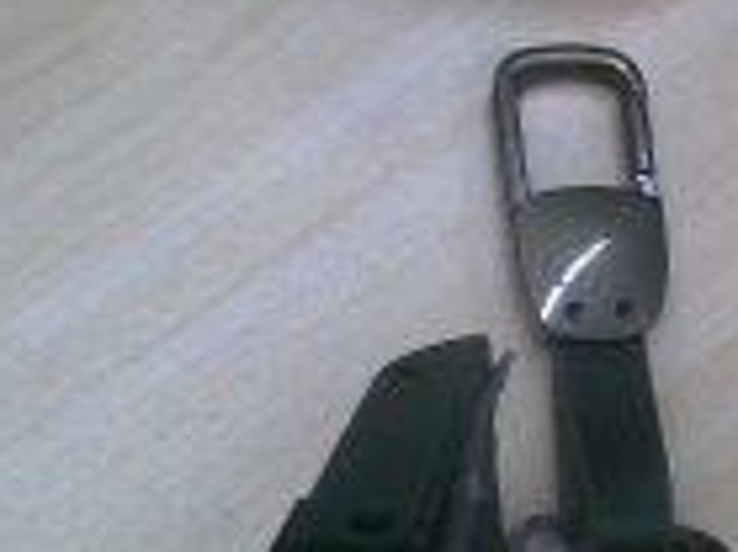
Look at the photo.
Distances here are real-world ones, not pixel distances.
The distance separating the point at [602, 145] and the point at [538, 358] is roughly thirty-two millimetres.
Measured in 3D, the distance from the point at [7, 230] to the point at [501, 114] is sixty-five millimetres.
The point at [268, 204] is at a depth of one hundred sixty millimetres.
